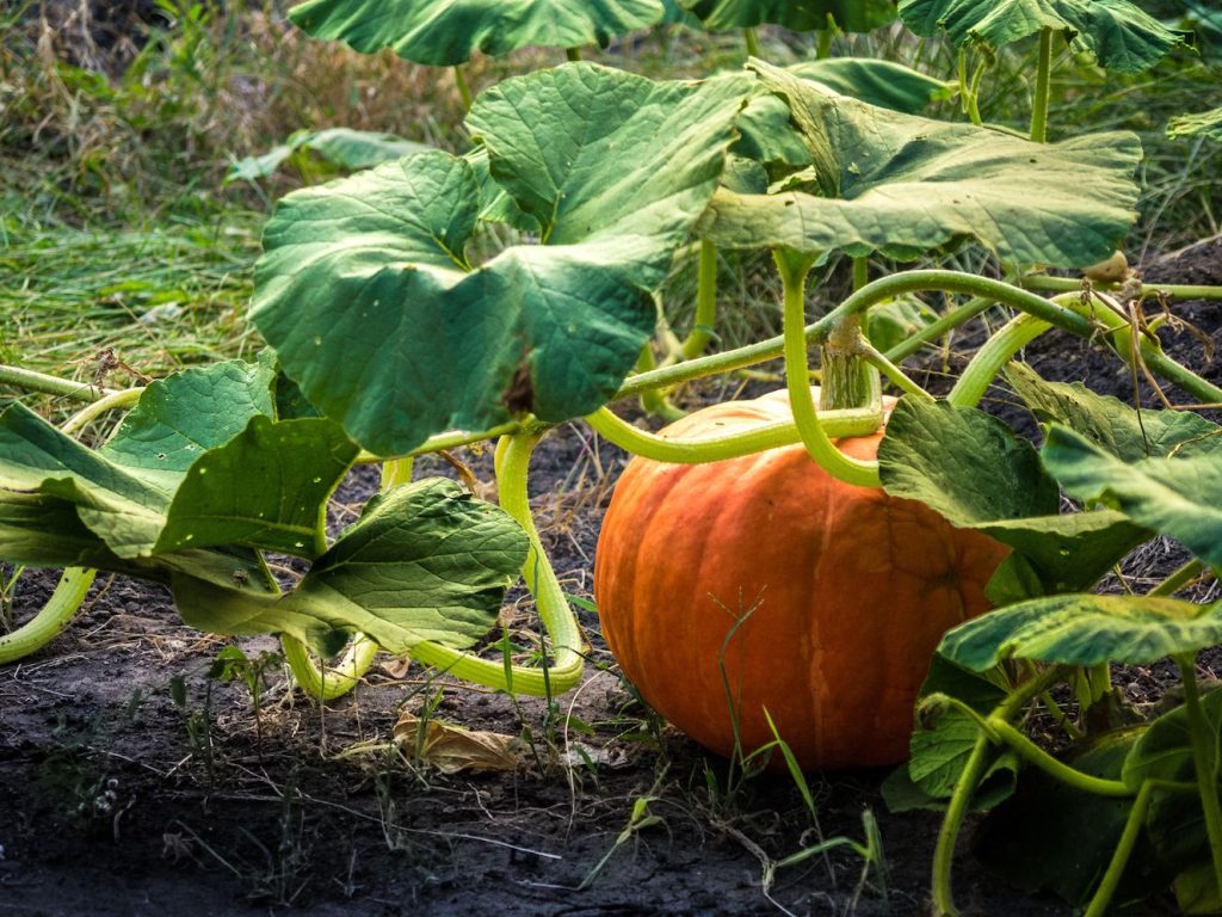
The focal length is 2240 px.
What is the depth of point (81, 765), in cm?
175.3
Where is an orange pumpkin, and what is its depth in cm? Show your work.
Pixel: (781, 594)
Opposite edges: (602, 530), (931, 652)
Span in the image = sqrt((931 - 602)^2 + (652 - 530)^2) = 351 px
True span: about 27.1 cm
Depth = focal length * true span / span in the image = 2240 * 27.1 / 351 = 172.9 cm
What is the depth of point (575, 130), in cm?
164.5
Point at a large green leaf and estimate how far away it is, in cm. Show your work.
Pixel: (506, 309)
Opposite edges: (290, 375), (741, 100)
Span in the image = sqrt((741 - 290)^2 + (375 - 100)^2) = 528 px
True span: about 36.2 cm
Depth = focal length * true span / span in the image = 2240 * 36.2 / 528 = 153.6 cm
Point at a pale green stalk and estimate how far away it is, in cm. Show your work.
Pixel: (729, 441)
Opposite edges: (600, 436), (876, 428)
Span in the image = sqrt((876 - 600)^2 + (436 - 428)^2) = 276 px
True span: about 21.2 cm
Depth = focal length * true span / span in the image = 2240 * 21.2 / 276 = 172.1 cm
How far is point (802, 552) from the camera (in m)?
1.71
